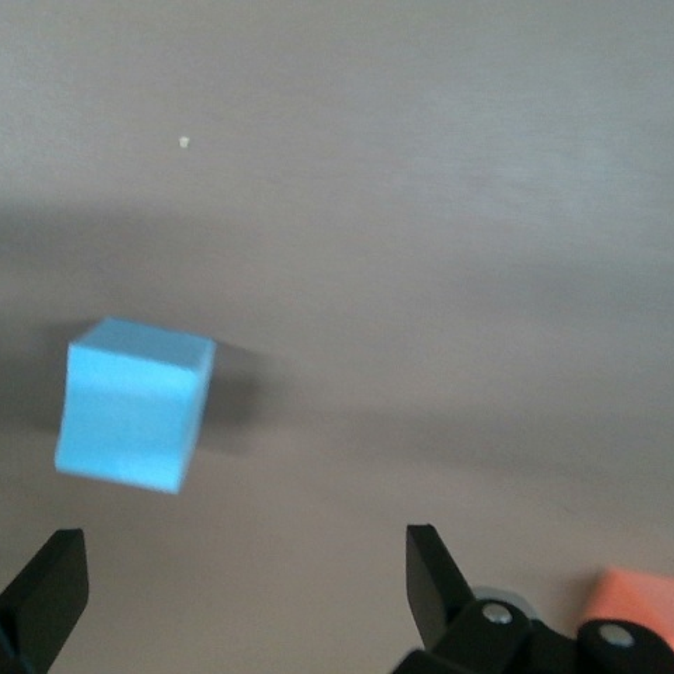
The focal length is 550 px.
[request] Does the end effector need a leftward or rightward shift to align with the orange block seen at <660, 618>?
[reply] Right
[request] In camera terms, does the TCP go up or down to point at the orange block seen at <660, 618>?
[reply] Down
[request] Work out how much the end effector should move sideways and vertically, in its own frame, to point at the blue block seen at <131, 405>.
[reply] Left: 2.1 inches and up: 0.9 inches
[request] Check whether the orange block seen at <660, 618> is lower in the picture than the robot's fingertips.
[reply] Yes
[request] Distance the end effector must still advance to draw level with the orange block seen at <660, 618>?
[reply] Around 5.0 inches
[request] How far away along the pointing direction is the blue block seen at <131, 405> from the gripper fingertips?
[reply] Around 3.0 inches
